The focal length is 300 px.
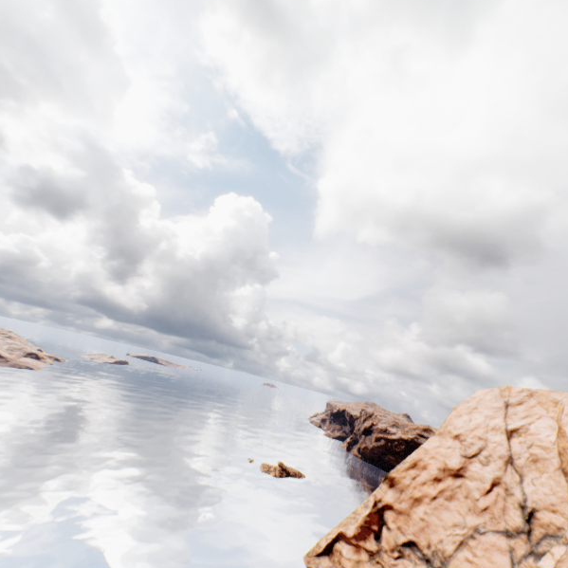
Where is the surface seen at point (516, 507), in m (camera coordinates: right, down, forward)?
(24.06, 23.24, 30.86)

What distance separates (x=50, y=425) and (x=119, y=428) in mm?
13845

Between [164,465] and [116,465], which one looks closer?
[116,465]

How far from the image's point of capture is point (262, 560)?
3605cm

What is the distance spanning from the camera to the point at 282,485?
6094 cm

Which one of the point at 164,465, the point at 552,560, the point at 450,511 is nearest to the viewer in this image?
the point at 552,560

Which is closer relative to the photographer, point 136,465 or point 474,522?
point 474,522

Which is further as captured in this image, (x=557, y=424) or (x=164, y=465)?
(x=164, y=465)

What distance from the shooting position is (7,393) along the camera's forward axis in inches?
3019

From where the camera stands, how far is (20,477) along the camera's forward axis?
1630 inches

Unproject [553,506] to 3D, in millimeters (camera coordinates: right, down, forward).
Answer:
(25085, 20816, 27749)

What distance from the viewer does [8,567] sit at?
26.9m

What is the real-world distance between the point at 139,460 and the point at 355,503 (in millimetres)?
43031

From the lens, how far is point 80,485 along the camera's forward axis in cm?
4277

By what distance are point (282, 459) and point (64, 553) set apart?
182 feet

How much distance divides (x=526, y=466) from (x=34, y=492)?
195 feet

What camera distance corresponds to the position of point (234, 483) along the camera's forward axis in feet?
185

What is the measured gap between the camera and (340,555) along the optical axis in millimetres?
36330

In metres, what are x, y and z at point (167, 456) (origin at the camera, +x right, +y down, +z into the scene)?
(-23.76, 35.29, 61.25)

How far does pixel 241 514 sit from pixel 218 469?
55.0 ft

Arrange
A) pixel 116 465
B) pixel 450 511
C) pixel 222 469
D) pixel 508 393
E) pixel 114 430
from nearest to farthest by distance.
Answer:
pixel 450 511, pixel 508 393, pixel 116 465, pixel 222 469, pixel 114 430

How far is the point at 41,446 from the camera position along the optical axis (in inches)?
2061

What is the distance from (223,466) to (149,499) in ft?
72.6
